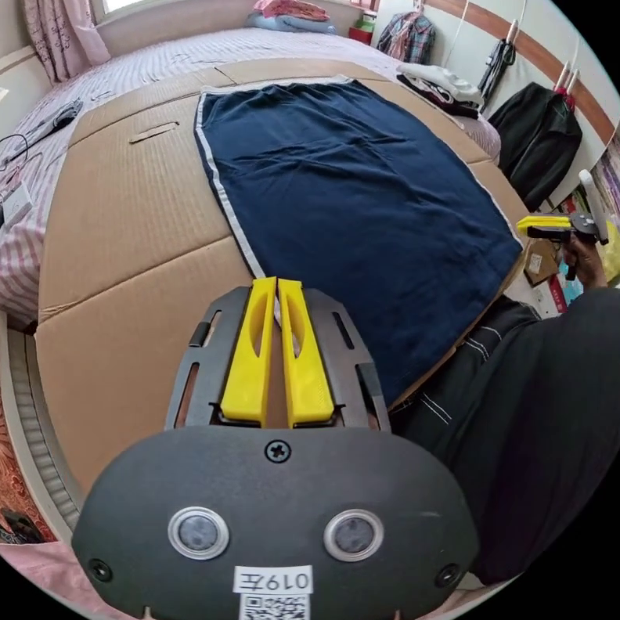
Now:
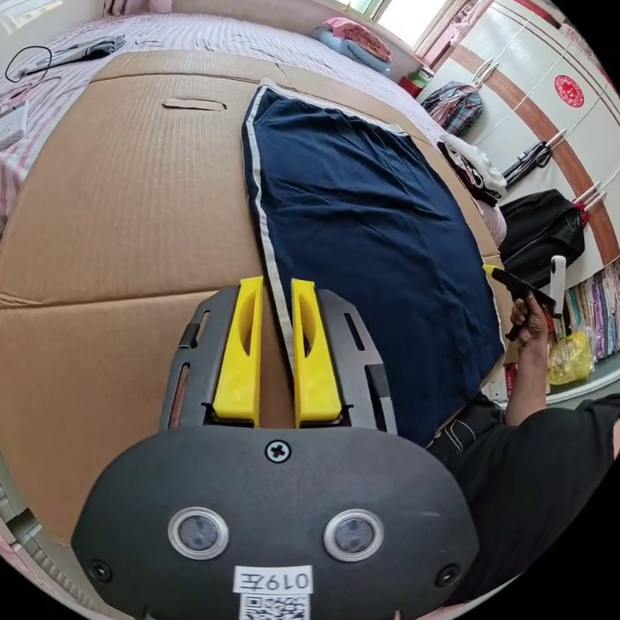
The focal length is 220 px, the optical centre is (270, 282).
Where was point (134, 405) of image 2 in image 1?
[149, 349]
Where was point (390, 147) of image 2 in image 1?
[336, 96]
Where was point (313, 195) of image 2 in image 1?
[264, 159]
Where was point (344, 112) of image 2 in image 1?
[281, 84]
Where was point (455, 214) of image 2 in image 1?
[422, 134]
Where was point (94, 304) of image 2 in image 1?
[113, 288]
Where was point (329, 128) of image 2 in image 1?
[271, 103]
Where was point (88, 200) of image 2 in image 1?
[95, 226]
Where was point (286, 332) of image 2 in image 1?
[253, 263]
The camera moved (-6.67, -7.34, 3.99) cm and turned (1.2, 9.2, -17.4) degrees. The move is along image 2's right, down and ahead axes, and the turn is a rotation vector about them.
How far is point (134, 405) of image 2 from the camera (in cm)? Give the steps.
In image 1: (149, 349)
Lens distortion: too large to triangulate
Depth ≈ 14.6 cm
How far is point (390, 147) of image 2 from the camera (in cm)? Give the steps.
In image 1: (336, 96)
Lens distortion: too large to triangulate
Depth ≈ 46.7 cm
